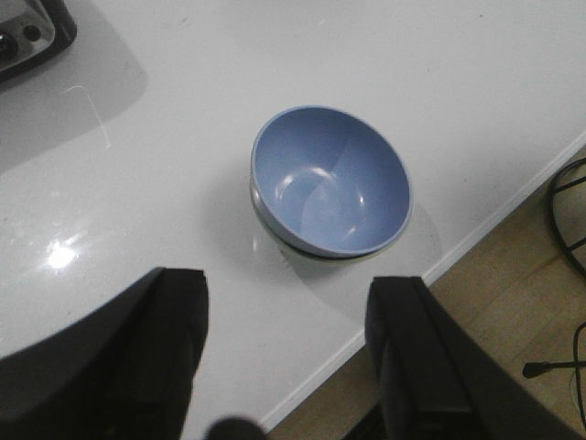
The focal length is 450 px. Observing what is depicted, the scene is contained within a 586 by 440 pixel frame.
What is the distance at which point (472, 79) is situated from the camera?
0.51 meters

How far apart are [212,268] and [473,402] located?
12.95 inches

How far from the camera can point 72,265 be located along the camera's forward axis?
0.38 meters

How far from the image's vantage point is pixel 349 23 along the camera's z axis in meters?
0.54

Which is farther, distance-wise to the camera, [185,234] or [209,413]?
[185,234]

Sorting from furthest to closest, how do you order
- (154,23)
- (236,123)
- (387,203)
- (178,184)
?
1. (154,23)
2. (236,123)
3. (178,184)
4. (387,203)

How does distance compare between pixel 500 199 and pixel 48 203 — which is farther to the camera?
pixel 500 199

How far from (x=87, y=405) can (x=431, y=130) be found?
44.9 centimetres

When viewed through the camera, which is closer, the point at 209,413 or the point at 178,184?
the point at 209,413

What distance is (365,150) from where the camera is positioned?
404 mm

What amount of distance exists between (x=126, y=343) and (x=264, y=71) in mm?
445

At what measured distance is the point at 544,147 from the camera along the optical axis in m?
0.47

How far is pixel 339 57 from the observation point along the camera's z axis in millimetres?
516

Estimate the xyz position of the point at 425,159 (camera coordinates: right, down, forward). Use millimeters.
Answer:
(133, -41, 454)

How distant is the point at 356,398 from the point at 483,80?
0.83m

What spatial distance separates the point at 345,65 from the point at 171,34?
203 millimetres

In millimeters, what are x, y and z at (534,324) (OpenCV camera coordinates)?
(664, 346, 1252)

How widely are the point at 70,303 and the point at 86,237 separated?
0.190 ft

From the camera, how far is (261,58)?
0.51 metres

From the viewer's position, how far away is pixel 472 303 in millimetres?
1262

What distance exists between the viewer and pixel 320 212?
1.299 ft

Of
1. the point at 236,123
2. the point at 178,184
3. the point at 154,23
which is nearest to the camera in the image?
the point at 178,184

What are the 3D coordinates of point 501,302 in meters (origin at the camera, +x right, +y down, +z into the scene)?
(0.583, 0.290, 1.272)
